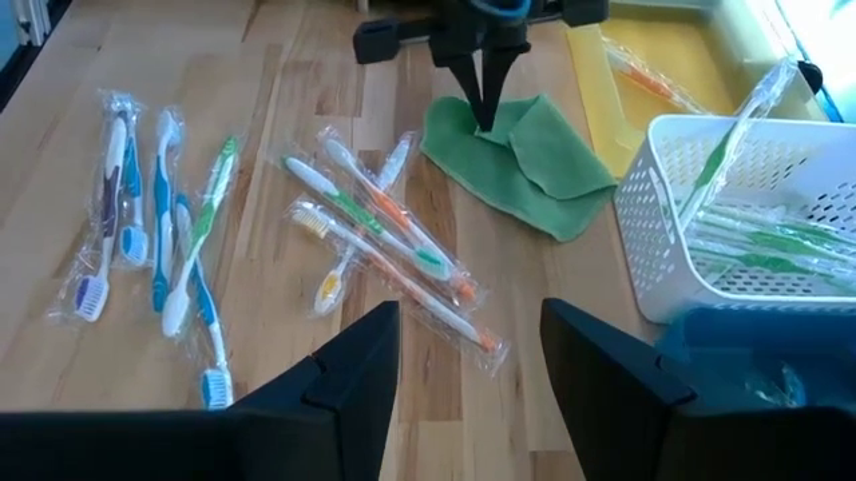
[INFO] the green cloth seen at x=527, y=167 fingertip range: 29.5 centimeters
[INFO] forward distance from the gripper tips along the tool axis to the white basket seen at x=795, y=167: 27.3 centimeters
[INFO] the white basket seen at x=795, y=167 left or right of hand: right
